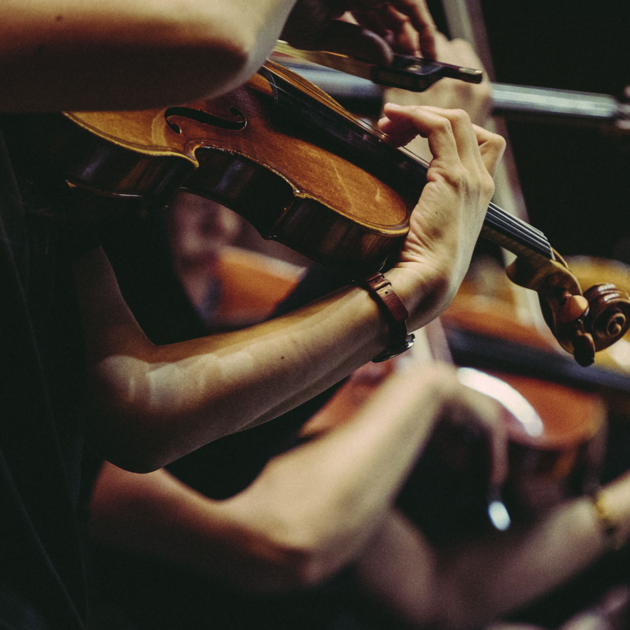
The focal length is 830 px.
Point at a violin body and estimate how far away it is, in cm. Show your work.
Position in the image: (242, 170)
Edge pixels: (57, 123), (406, 217)
Size in the image = sqrt((406 - 57)^2 + (217 - 123)^2) = 361 px
Physical size: about 27.2 cm
Depth = focal length * physical size / size in the image = 830 * 27.2 / 361 = 62.5 cm
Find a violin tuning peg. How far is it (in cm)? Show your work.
Position in the image: (583, 348)
Edge pixels: (580, 330), (586, 366)
Size in the image = sqrt((586 - 580)^2 + (366 - 330)^2) = 36 px
Physical size: about 3.2 cm
Depth = focal length * physical size / size in the image = 830 * 3.2 / 36 = 73.8 cm
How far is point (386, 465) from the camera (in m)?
0.988
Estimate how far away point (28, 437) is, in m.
0.589
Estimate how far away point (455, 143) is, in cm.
68.0
